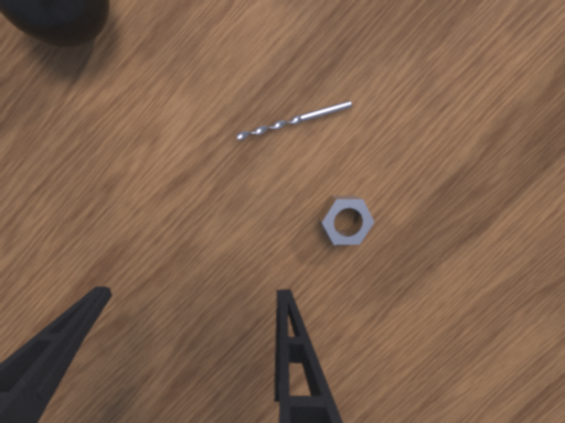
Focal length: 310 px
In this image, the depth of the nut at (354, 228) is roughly 18.0cm.
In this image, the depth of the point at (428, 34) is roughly 16.8cm.
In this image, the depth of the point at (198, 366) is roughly 19.7cm.
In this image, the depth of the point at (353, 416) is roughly 21.7cm.
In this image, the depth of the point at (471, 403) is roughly 22.5cm.
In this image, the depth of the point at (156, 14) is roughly 15.3cm.
